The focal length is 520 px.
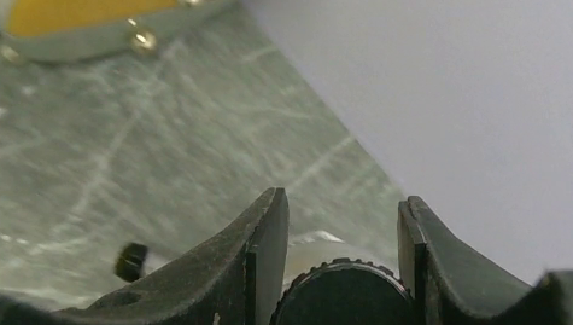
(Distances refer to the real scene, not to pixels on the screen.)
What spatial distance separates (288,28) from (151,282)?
1.804 feet

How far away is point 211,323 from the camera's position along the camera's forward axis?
0.08 metres

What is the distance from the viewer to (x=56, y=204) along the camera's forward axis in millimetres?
441

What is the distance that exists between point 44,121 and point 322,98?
318mm

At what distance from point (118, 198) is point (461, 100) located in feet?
1.20

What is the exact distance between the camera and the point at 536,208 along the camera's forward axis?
624 mm

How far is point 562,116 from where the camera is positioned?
20.62 inches

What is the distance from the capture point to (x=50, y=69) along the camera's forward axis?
46.5 cm

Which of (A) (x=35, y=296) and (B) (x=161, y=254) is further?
(B) (x=161, y=254)

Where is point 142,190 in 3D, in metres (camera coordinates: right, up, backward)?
(-0.123, -0.024, -0.486)

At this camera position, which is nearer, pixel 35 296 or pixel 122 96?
pixel 35 296

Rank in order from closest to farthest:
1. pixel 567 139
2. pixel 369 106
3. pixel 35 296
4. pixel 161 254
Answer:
pixel 35 296
pixel 161 254
pixel 567 139
pixel 369 106

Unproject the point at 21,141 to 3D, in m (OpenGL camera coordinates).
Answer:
(-0.201, 0.017, -0.437)

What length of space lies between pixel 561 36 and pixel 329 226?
0.32 meters

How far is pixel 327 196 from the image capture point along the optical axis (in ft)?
2.03

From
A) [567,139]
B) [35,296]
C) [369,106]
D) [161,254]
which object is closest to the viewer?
[35,296]

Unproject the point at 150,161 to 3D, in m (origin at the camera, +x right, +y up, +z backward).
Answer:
(-0.120, 0.002, -0.497)

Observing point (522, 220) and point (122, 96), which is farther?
point (522, 220)

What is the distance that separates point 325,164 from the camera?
630 mm

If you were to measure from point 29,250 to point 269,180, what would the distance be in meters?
0.23

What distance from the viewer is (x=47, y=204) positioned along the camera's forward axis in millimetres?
438

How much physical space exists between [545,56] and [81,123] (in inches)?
17.17

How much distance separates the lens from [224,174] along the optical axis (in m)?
0.54
